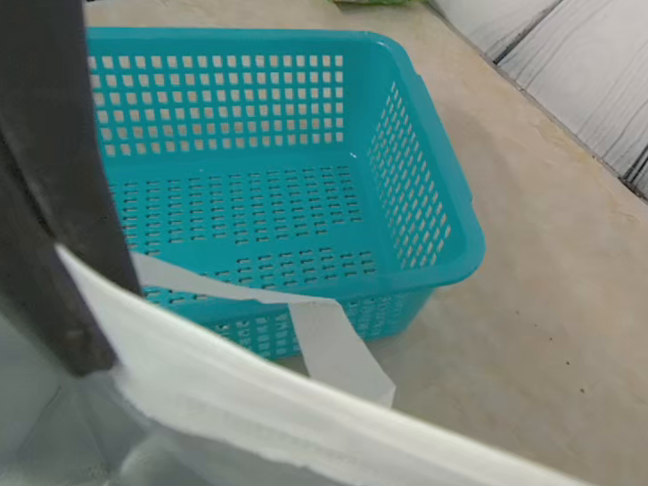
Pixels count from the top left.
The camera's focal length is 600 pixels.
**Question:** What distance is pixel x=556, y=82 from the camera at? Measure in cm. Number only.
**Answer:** 60.7

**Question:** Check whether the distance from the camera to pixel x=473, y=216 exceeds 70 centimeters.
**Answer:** no

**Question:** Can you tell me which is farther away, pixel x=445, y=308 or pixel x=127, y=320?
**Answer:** pixel x=445, y=308

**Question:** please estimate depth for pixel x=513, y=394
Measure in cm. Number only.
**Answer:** 41.5

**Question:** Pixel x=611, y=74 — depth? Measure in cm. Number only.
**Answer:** 54.5

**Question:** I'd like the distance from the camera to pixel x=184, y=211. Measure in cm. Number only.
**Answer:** 52.6

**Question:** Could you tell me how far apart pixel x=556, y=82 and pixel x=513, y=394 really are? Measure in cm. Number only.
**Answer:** 34.7

